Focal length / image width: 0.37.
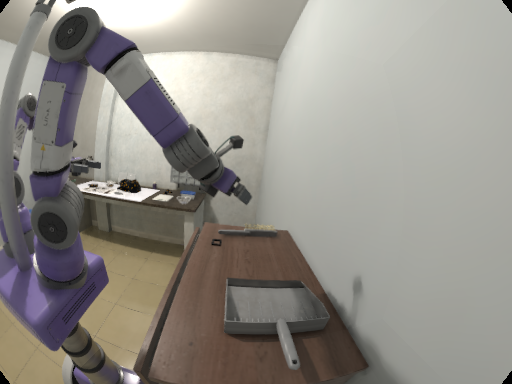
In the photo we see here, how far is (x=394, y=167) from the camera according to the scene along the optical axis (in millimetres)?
318

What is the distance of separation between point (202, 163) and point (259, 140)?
6.360 feet

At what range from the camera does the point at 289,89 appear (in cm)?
129.9

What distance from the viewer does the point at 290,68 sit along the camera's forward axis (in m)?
1.311

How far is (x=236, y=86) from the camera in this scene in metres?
2.026

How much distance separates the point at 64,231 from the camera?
206 mm

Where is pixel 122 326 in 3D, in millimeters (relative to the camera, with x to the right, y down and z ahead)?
(-1027, 1035, 920)

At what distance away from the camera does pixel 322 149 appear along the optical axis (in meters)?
0.689

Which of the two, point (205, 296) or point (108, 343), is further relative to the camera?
point (108, 343)

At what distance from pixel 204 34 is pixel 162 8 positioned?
60.2cm

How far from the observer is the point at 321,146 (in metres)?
0.700

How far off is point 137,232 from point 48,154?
2.620 meters

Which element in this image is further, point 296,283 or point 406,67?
point 296,283

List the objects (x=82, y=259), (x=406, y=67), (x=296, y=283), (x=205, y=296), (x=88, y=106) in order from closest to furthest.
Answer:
(x=406, y=67), (x=82, y=259), (x=205, y=296), (x=296, y=283), (x=88, y=106)

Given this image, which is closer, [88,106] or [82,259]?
[82,259]

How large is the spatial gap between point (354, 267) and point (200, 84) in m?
2.367

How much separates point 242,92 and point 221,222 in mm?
1653

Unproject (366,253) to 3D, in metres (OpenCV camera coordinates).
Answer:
(0.260, 0.145, 0.374)

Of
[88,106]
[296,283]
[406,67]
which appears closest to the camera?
[406,67]

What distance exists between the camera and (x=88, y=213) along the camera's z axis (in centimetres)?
209.3

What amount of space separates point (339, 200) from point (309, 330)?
0.379 metres

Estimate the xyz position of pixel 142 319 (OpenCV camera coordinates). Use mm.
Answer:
(-909, 1021, 1068)

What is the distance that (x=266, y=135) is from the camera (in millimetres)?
2193
